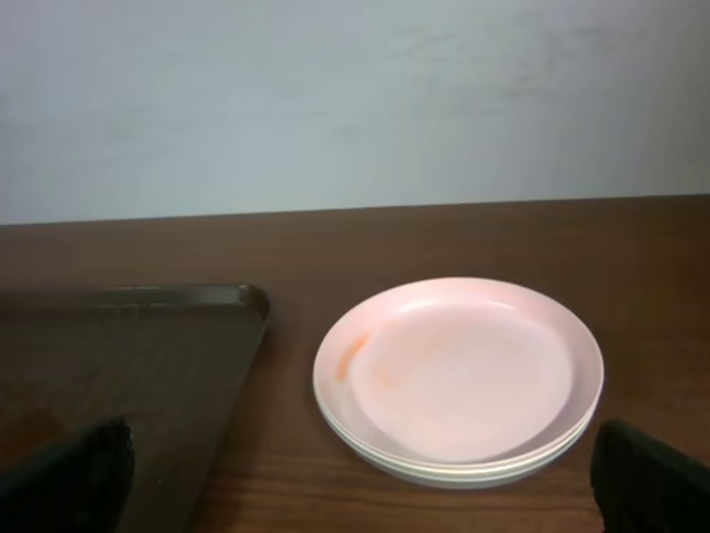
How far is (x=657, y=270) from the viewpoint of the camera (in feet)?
1.437

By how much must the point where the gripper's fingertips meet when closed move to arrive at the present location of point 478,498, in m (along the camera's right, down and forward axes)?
(0.067, 0.093, 0.167)

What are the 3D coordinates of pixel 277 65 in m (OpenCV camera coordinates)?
(-0.089, -0.231, 0.551)

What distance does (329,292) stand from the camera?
45.7 centimetres

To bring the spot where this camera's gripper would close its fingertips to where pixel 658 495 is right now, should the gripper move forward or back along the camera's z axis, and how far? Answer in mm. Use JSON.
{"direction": "back", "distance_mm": 22}

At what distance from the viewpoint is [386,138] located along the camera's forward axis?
580mm

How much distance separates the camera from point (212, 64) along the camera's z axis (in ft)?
1.828

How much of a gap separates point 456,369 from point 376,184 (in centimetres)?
32.8

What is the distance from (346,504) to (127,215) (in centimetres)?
54.9

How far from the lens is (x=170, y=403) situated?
347mm

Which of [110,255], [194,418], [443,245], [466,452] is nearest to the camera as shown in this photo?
[466,452]

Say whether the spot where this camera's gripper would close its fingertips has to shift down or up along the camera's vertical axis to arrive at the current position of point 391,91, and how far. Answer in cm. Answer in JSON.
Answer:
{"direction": "up", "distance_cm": 23.7}

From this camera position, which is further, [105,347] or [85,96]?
[85,96]

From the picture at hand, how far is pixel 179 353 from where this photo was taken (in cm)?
39.8

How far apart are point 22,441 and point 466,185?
0.507 m

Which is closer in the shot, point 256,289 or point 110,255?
point 256,289

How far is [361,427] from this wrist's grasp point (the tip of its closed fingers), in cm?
21.6

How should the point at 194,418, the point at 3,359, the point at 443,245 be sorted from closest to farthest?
the point at 194,418, the point at 3,359, the point at 443,245

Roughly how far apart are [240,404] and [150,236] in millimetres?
353

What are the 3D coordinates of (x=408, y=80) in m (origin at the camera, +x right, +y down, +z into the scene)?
(0.062, -0.211, 0.544)

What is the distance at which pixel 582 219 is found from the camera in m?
0.542

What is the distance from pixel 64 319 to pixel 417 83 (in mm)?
444

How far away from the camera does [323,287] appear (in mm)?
466

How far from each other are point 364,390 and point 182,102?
17.23 inches

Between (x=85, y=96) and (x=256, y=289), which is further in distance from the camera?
(x=85, y=96)

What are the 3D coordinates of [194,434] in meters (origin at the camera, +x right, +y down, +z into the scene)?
(-0.107, 0.112, 0.320)

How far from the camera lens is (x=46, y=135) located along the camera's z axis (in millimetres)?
624
